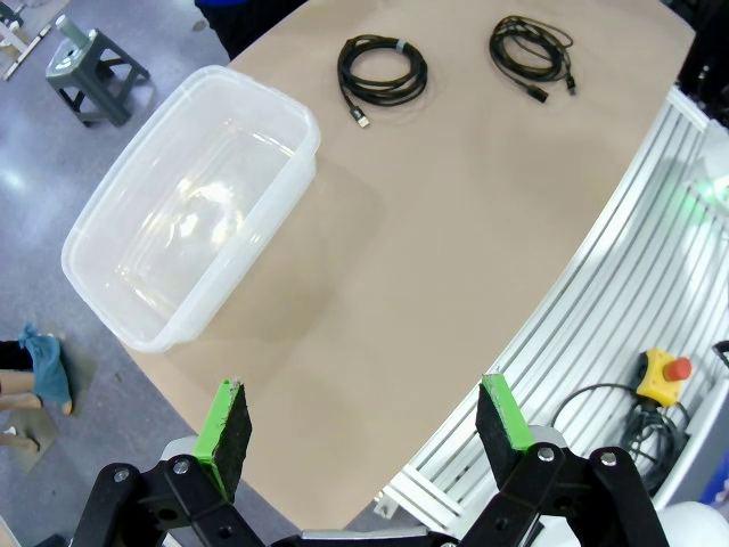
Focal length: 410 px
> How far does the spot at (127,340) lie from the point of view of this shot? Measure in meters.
0.393 m
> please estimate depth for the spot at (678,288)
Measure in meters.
0.618 m
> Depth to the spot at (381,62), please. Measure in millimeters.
575 mm
